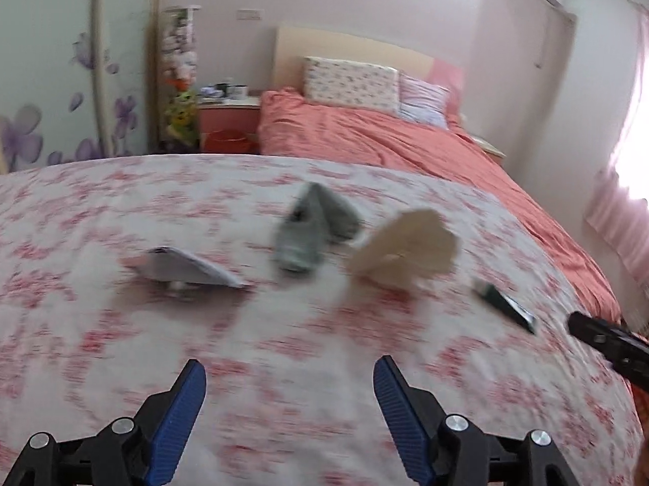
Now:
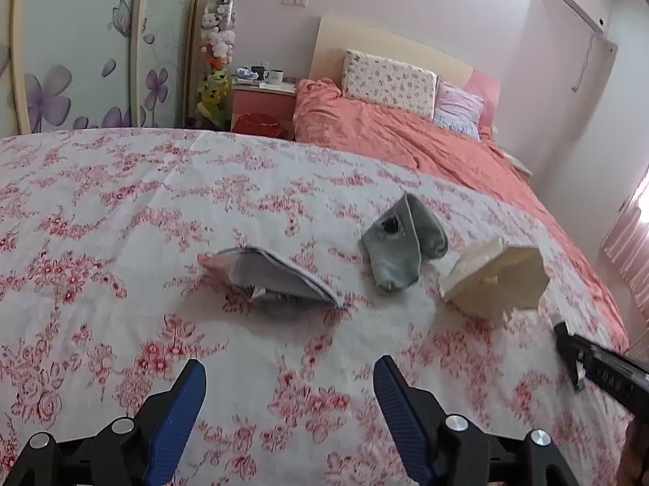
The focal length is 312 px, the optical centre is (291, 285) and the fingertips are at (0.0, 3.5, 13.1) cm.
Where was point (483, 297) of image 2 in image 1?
[397, 268]
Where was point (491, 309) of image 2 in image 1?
[407, 278]
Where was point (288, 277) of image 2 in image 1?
[192, 268]
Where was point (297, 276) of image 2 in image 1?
[196, 266]
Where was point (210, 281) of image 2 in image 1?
[140, 281]
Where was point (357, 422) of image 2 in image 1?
[254, 388]
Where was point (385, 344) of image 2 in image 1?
[289, 319]
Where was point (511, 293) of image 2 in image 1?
[420, 260]
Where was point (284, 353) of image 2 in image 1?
[193, 332]
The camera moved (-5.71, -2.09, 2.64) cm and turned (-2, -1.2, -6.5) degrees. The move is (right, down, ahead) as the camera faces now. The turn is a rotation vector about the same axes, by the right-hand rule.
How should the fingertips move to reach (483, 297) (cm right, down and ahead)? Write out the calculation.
Match in image 1: (397, 268)
Lens distortion: too large to triangulate
Estimated depth ≈ 19.1 cm
Right of the camera ≈ 13.7 cm
Down from the camera ≈ 0.8 cm
Offset = (right, down, depth) − fingertips = (13.7, 0.8, 19.1) − (0.0, 3.5, 13.1) = (13.7, -2.7, 6.0) cm
Would closing now pinch that exact spot? no
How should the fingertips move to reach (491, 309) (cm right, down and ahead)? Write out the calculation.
Match in image 1: (407, 278)
Lens distortion: too large to triangulate
Estimated depth ≈ 19.3 cm
Right of the camera ≈ 14.7 cm
Down from the camera ≈ 1.7 cm
Offset = (right, down, depth) − fingertips = (14.7, 1.7, 19.3) − (0.0, 3.5, 13.1) = (14.7, -1.8, 6.2) cm
Would closing now pinch that exact spot? no
